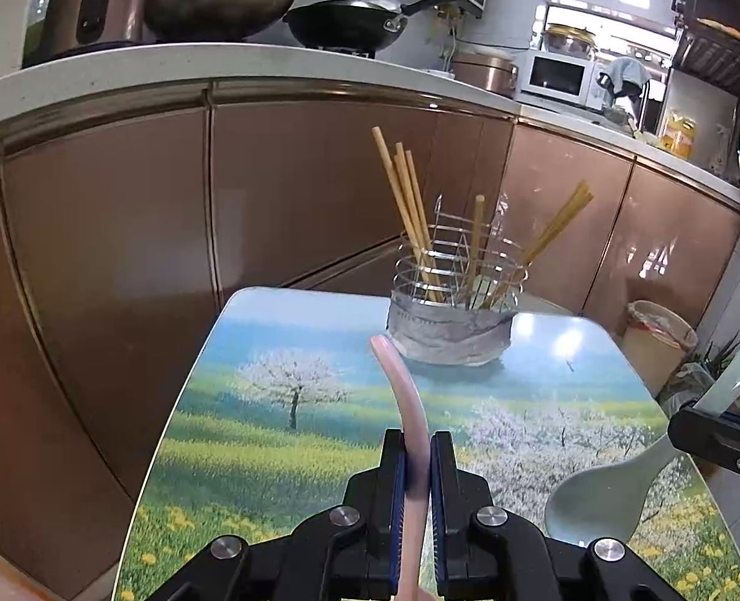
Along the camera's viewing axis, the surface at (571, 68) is 54 in out.
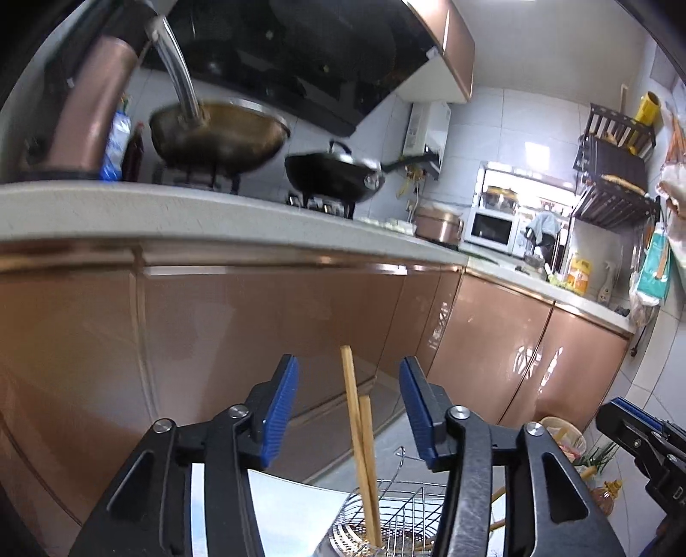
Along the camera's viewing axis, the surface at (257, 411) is 3 in out.
